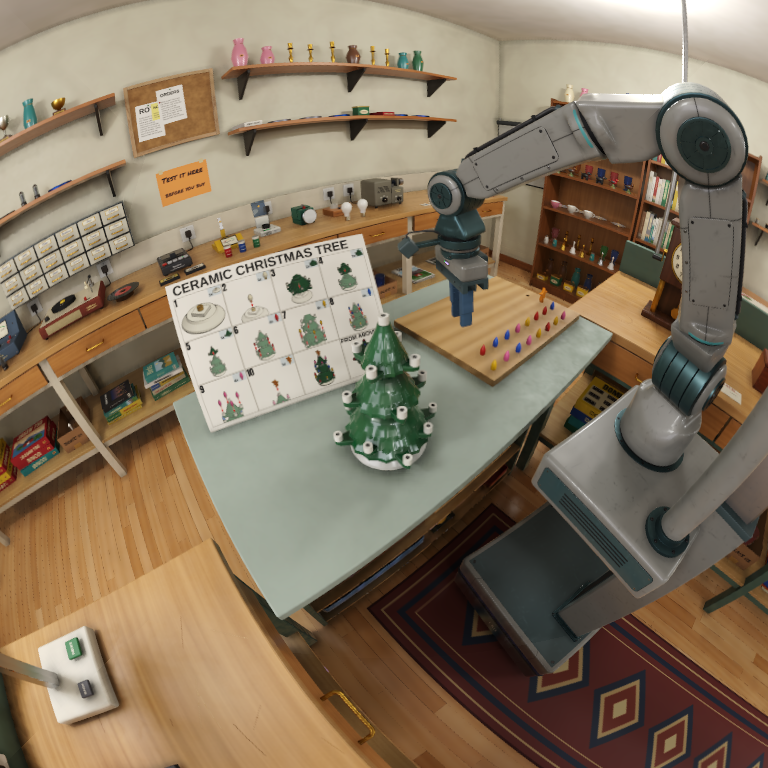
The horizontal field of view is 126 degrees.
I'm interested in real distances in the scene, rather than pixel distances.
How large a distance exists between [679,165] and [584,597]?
94.3 centimetres

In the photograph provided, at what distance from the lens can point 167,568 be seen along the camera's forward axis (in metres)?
0.427

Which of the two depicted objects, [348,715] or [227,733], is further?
[348,715]

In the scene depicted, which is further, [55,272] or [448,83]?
[448,83]

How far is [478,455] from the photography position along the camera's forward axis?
0.581 metres

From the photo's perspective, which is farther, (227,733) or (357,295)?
(357,295)

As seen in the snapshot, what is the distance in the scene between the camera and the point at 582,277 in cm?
284.2

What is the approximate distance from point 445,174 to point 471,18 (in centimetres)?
287.8

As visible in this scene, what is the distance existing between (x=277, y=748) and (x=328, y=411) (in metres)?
0.584

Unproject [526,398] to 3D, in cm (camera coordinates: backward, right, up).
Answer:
(-68.2, 29.5, -3.0)

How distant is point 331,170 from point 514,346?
1948mm

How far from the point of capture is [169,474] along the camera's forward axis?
1.563m

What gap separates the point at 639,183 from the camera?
1.958m

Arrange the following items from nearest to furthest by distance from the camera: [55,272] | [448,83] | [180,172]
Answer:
[55,272]
[180,172]
[448,83]

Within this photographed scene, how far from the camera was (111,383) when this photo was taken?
5.649 ft

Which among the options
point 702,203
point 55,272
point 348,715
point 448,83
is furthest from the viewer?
point 448,83

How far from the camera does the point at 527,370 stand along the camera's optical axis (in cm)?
75.0

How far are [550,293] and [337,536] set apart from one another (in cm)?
313.4

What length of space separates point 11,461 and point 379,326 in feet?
6.984

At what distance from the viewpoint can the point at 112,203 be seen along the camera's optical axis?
1.276 meters

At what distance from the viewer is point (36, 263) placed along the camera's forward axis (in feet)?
3.320

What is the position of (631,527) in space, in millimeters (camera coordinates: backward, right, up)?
(-399, 370, -214)

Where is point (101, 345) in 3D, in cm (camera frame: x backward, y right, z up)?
(-117.4, -123.9, 16.9)
